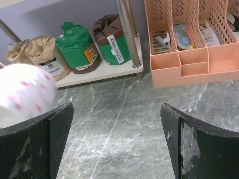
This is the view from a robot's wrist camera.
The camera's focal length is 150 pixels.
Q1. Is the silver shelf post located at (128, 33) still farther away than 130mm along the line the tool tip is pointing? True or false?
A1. True.

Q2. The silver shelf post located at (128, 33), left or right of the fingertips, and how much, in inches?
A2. 0.8in right.

